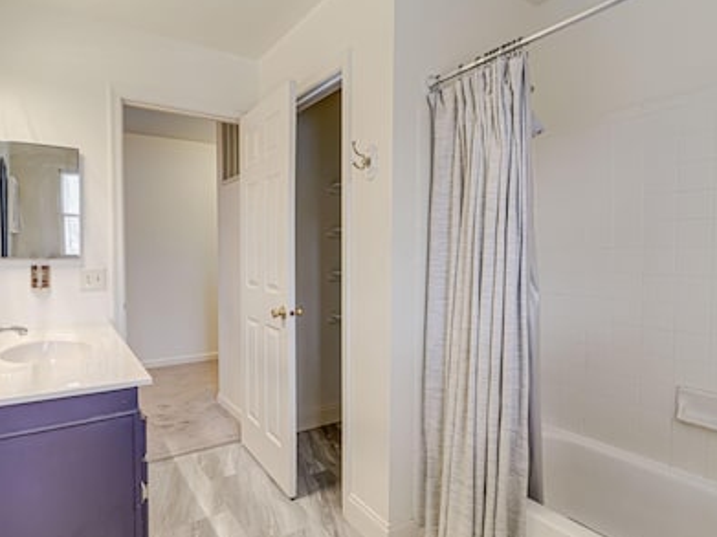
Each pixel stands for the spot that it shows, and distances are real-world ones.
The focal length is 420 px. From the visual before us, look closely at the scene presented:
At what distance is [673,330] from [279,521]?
6.13 ft

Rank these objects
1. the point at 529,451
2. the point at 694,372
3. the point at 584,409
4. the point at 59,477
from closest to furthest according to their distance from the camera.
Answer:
the point at 59,477, the point at 529,451, the point at 694,372, the point at 584,409

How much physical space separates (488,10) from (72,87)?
2.07 metres

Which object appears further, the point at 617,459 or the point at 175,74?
the point at 175,74

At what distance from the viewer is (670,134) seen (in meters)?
1.82

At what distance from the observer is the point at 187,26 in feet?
7.06

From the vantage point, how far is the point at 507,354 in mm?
1466

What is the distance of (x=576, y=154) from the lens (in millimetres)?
2133

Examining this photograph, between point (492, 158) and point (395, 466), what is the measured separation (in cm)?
125

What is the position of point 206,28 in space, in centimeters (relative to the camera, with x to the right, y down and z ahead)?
(-84, -131, 218)

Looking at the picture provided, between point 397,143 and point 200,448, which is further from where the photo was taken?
point 200,448

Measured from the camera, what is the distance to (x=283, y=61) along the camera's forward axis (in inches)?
91.9

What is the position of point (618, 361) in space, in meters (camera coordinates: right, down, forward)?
(1.14, 0.42, 1.98)

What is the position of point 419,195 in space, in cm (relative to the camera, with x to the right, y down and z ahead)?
(23, -30, 173)

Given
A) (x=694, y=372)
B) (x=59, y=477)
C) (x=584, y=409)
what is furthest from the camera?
(x=584, y=409)

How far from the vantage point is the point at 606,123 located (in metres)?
2.01

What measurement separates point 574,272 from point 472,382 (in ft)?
3.24

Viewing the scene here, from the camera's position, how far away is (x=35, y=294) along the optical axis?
193 centimetres

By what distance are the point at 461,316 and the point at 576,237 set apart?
3.01ft

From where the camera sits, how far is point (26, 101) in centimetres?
188

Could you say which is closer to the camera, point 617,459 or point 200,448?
point 617,459

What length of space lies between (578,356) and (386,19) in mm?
1771

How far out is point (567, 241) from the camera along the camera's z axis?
7.16 ft
